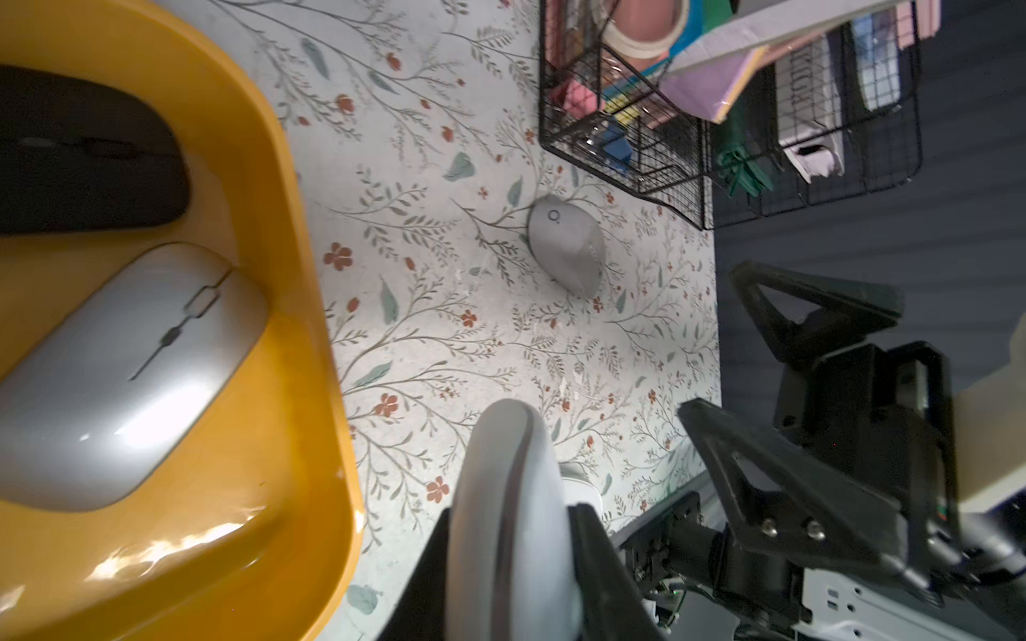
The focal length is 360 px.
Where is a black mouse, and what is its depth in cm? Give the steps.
Position in the image: (84, 161)
Edges: (95, 83), (95, 231)
Apparent span = 231 - 83 = 148 px
Real span ~ 5.6 cm
Distance from the camera = focal length * real span / apparent span = 360 * 5.6 / 148 = 13.6 cm
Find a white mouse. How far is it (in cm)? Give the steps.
Position in the image: (566, 250)
Edges: (528, 215), (602, 269)
Apparent span = sqrt((602 - 528)**2 + (269 - 215)**2) = 92 px
Real span ~ 8.9 cm
Distance from the camera = focal length * real span / apparent span = 360 * 8.9 / 92 = 34.8 cm
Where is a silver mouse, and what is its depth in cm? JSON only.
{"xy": [121, 377], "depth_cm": 14.3}
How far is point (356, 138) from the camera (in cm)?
23.5
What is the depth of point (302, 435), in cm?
19.2
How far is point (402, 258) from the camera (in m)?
0.254
